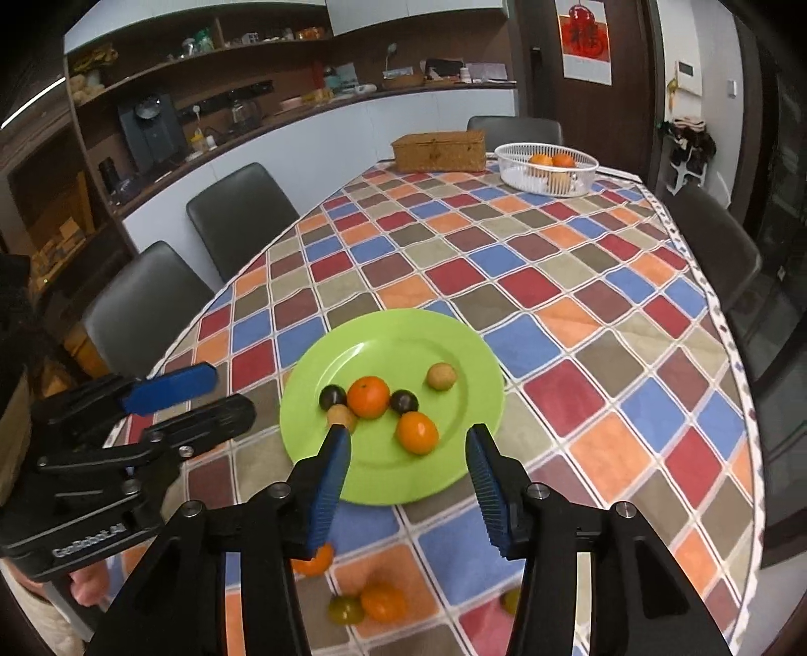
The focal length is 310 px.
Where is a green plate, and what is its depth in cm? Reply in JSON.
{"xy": [393, 344], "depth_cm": 34.6}
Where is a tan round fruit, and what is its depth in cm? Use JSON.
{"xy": [337, 413], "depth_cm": 27.0}
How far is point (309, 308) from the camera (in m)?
0.430
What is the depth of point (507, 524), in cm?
7.2
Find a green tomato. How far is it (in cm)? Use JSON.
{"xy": [346, 611], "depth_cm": 16.0}
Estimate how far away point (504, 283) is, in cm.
39.9
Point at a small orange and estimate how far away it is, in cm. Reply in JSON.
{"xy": [368, 395], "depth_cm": 27.5}
